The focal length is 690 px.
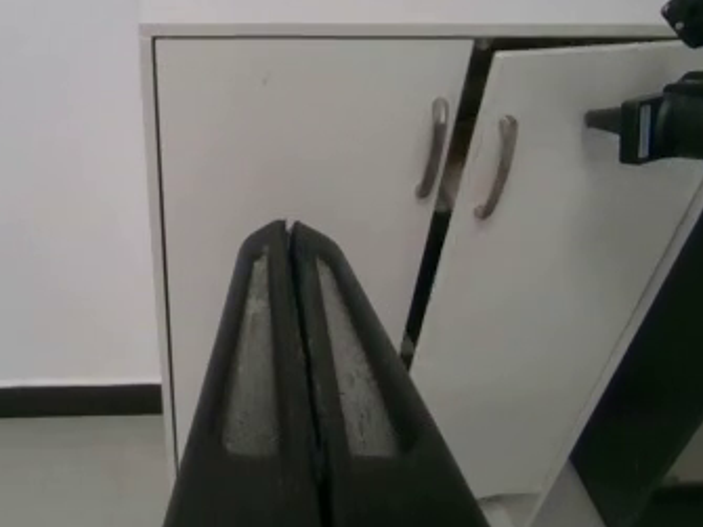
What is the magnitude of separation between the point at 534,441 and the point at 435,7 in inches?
23.42

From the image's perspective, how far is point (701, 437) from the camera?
1003 millimetres

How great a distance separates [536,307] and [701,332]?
303 mm

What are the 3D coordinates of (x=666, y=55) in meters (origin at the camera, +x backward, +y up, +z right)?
(-0.622, 0.172, 0.256)

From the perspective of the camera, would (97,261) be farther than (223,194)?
Yes

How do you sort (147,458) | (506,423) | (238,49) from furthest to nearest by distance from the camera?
(147,458) → (506,423) → (238,49)

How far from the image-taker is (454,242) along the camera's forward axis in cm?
69.9

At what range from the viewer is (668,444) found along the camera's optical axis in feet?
3.337

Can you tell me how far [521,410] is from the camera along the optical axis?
0.895 m

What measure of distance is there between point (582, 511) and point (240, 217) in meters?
0.866

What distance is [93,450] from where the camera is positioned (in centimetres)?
109.7

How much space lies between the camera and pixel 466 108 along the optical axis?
0.608m

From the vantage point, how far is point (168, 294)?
0.642 metres

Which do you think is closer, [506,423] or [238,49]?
[238,49]

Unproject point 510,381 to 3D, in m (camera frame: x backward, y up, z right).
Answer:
(-0.854, -0.140, 0.184)

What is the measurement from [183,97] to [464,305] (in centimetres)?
38.1

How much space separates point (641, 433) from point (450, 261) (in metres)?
0.542

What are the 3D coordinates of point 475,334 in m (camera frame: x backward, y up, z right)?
(-0.790, -0.079, 0.133)

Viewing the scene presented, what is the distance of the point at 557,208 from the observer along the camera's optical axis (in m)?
0.700

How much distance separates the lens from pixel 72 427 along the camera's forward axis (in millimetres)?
1118

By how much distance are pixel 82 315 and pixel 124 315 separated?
2.60 inches

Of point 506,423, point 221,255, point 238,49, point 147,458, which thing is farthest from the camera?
point 147,458

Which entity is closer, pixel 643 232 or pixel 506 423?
pixel 643 232
